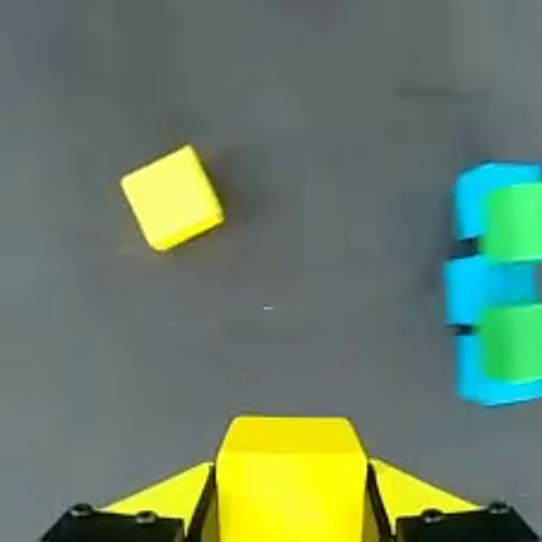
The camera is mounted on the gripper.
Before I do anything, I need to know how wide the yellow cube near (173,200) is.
1.2 in
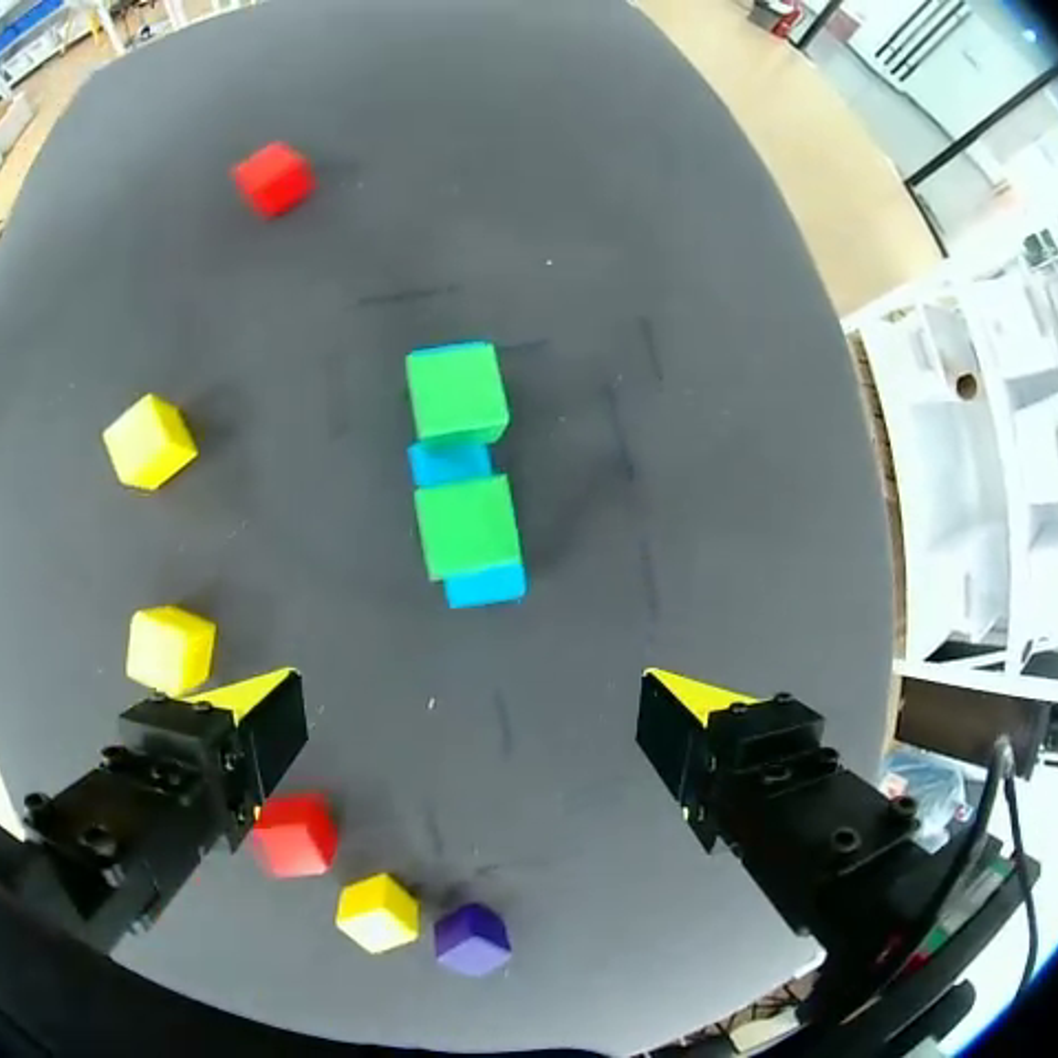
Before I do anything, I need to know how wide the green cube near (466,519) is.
1.2 in
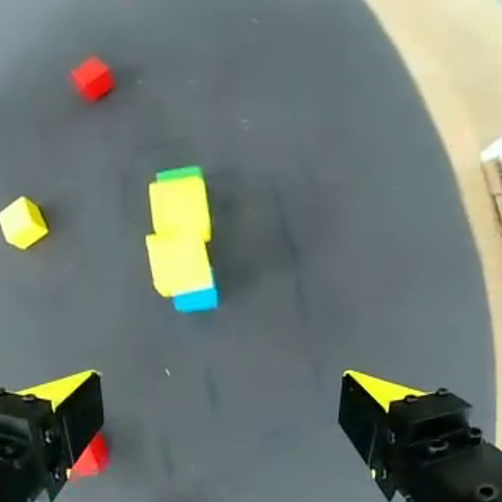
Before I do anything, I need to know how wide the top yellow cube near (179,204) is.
1.2 in
